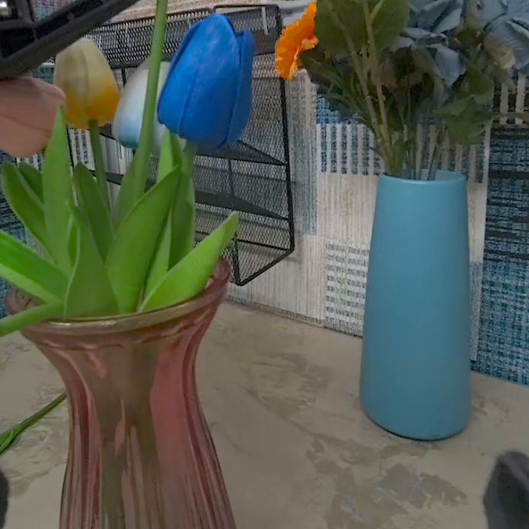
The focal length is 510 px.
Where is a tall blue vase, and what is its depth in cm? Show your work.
Position in the image: (414, 387)
Endpoints: (415, 180), (415, 438)
Apparent size = 438 − 180 = 258 px
True size ≈ 21.1 cm
Depth = focal length × true size / apparent size = 510 × 21.1 / 258 = 41.7 cm
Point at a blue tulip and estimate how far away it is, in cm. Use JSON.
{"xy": [205, 101], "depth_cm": 17.3}
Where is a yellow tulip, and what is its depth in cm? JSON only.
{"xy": [85, 82], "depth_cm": 25.9}
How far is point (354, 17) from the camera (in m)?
0.36
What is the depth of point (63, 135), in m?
0.21
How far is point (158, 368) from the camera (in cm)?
20.4
